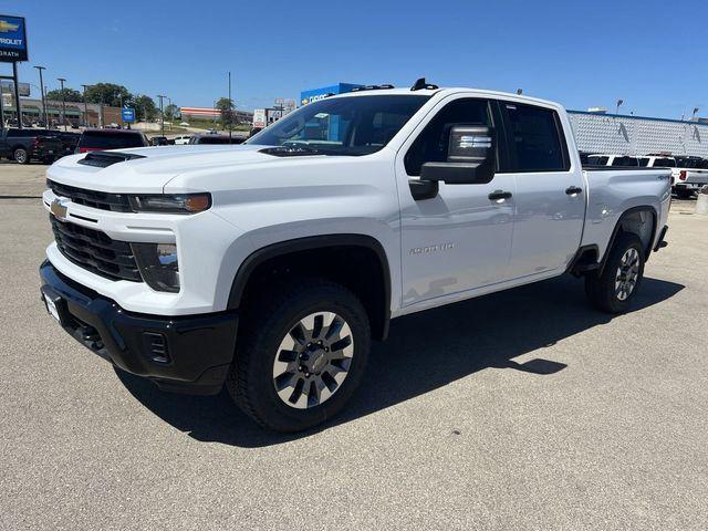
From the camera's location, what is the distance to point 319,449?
298cm

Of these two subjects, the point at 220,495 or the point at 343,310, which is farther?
the point at 343,310

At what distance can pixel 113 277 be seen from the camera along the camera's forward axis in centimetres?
274

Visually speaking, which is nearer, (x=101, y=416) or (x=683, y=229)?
(x=101, y=416)

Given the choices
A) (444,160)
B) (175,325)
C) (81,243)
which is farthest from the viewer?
(444,160)

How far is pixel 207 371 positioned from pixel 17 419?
134 centimetres

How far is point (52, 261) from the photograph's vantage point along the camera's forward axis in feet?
10.8

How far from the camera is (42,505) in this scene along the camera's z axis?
243 cm

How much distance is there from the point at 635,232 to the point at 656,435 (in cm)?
304

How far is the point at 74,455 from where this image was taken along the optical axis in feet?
9.23

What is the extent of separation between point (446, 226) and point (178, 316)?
177cm

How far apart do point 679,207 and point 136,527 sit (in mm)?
21623

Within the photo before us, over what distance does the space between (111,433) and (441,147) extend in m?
2.62

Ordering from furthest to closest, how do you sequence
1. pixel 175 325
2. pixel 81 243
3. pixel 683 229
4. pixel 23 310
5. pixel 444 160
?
pixel 683 229, pixel 23 310, pixel 444 160, pixel 81 243, pixel 175 325

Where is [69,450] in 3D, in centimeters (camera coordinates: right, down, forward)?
(-149, 97, 285)

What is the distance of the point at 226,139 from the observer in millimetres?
13422

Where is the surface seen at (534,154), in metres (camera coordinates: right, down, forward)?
(1.44, -0.88, 4.34)

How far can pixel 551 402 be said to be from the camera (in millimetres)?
3637

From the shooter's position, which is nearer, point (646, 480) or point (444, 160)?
point (646, 480)

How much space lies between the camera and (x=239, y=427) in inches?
125

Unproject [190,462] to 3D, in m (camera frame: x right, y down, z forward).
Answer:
(-0.84, 1.02, 2.81)

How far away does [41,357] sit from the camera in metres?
3.95

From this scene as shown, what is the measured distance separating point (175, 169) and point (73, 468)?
1.56m
